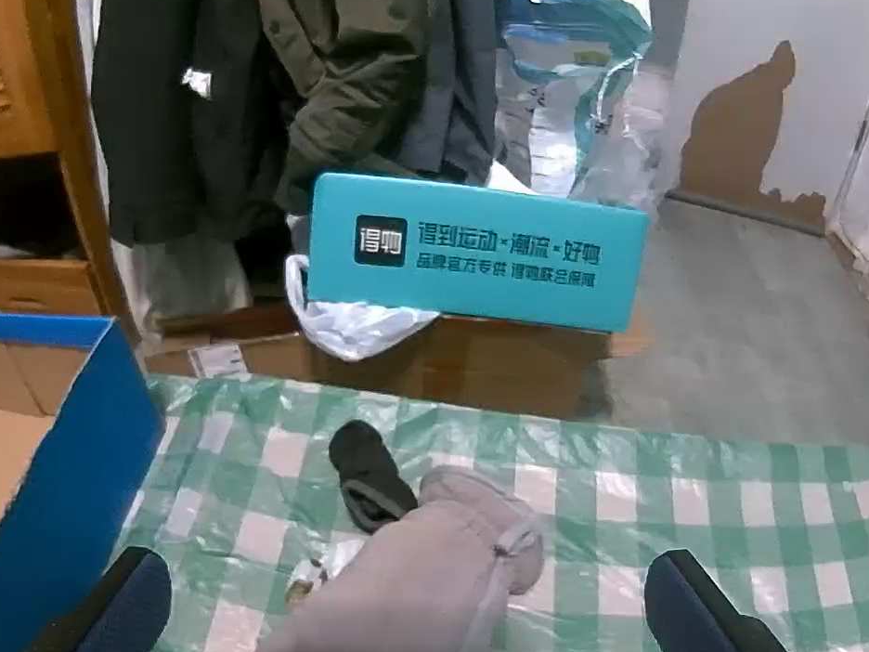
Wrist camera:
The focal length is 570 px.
Compared with the teal box at pixel (x=480, y=259), is the black sock at pixel (x=369, y=477) farther from the camera or closer to it?
closer
Would you say the teal box at pixel (x=480, y=259) is wider than 0.3 metres? True or false?
False
Vertically in the image, from the black sock at pixel (x=369, y=477) to the teal box at pixel (x=480, y=259): up or down?
up
